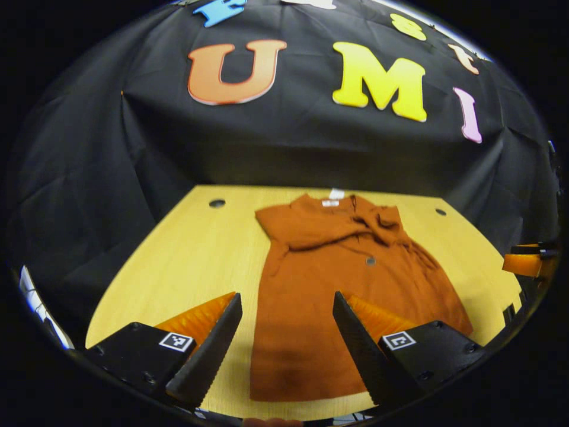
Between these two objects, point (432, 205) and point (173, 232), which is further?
point (432, 205)

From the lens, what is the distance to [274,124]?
0.464 meters

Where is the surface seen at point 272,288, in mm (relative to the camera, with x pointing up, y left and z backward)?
(-136, 20, -281)

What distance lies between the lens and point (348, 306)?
106 millimetres

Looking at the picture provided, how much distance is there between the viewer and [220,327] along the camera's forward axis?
0.084 meters

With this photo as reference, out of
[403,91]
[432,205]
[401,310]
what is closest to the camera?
[401,310]

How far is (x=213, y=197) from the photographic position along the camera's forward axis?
1.865ft

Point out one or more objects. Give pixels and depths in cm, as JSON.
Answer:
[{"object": "rust-orange garment", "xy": [339, 285], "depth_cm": 28.6}]

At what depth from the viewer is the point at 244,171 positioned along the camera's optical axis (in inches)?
22.24

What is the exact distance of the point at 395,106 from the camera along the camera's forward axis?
387mm

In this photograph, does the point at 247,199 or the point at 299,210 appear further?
the point at 247,199

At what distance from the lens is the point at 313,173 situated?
22.21 inches

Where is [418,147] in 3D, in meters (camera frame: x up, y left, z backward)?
(0.233, -0.408, -0.445)

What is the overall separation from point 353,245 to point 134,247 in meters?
0.746

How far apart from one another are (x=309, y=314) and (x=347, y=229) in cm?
22.1

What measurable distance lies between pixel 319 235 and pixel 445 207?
25.38 inches

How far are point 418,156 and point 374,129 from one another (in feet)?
0.605

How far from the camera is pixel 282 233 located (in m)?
0.384
